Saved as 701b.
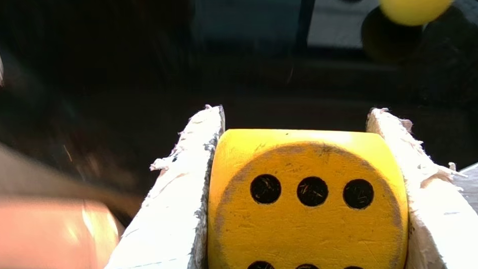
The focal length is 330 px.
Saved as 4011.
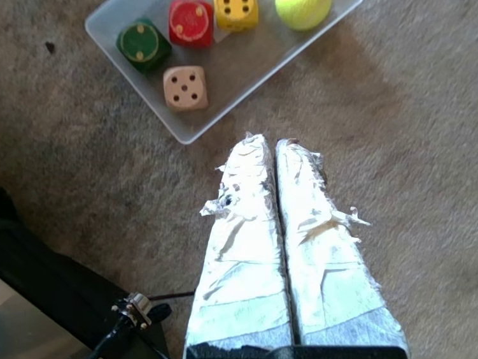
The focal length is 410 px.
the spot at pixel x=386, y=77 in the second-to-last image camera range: 294 millimeters
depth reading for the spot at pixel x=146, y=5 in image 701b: 342 millimeters
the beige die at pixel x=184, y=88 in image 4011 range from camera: 492 millimeters
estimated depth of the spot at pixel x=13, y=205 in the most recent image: 555 millimeters
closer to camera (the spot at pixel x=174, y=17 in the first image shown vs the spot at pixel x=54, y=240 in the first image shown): the spot at pixel x=174, y=17 in the first image shown
